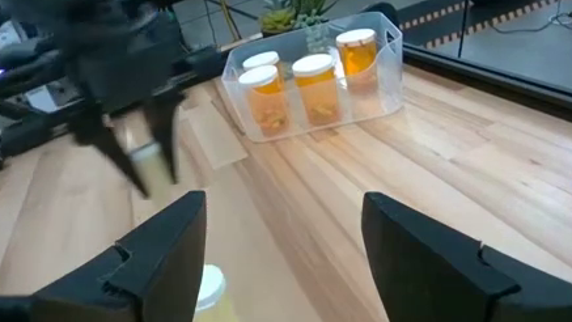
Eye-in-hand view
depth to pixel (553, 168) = 0.346 metres
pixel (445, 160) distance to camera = 0.386 metres
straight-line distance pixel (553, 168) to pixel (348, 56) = 0.246 metres
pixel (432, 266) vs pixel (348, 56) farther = pixel (348, 56)
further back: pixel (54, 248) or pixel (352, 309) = pixel (54, 248)
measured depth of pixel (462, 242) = 0.080 metres
